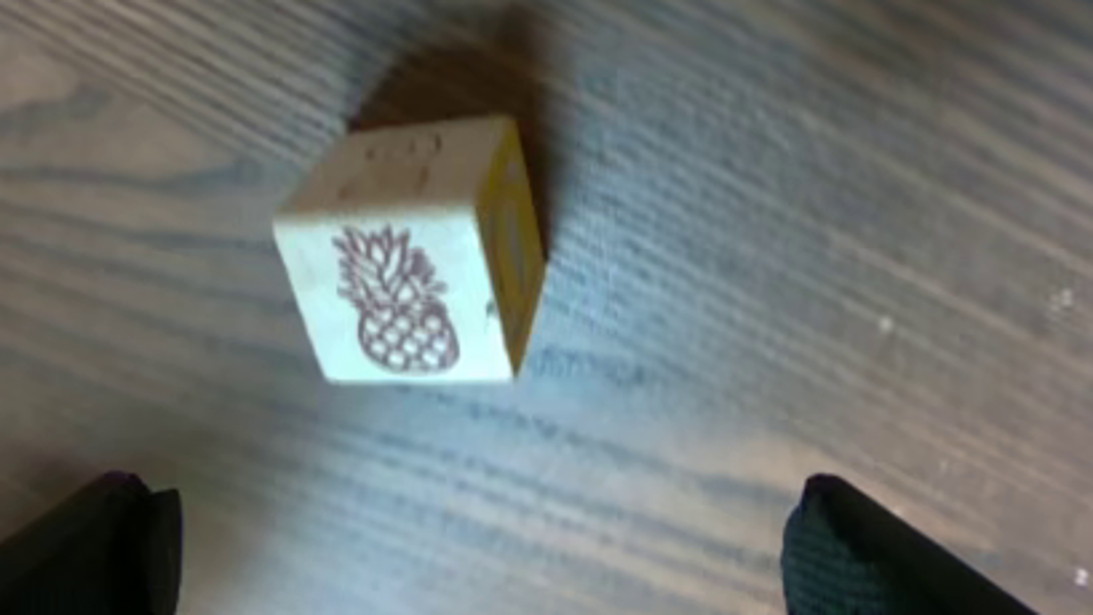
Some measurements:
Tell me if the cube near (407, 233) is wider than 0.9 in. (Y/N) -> Y.
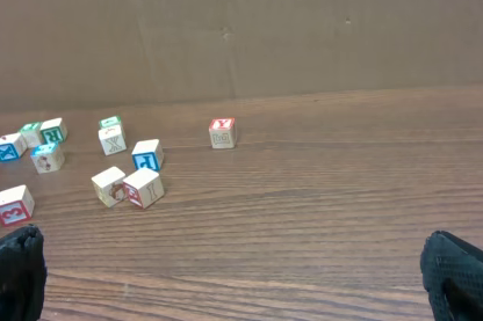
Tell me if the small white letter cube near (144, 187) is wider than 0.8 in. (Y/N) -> Y.
